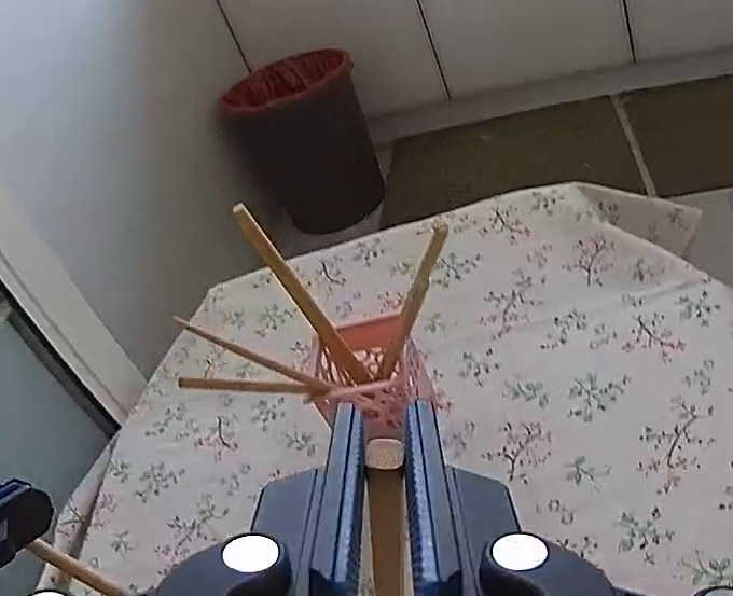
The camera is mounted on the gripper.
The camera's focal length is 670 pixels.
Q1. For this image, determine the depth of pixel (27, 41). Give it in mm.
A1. That's 762 mm.

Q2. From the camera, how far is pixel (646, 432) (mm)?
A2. I'd say 466 mm.

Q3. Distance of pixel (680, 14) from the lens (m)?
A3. Around 1.151 m.

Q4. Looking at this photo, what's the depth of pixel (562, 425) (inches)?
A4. 19.7 in.

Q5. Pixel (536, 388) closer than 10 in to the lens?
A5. no

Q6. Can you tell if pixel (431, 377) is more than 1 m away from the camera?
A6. no

